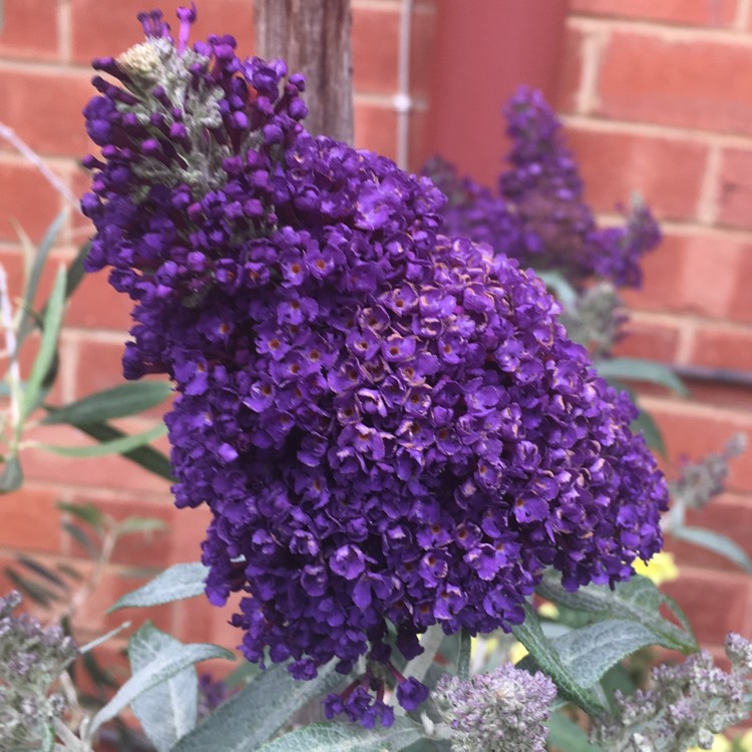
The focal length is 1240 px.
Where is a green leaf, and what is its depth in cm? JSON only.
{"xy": [627, 608], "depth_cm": 30.2}
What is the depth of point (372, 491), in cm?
25.4
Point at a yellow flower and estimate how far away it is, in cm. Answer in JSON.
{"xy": [658, 568], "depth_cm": 47.8}
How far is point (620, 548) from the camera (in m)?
0.278
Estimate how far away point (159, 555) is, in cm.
59.7
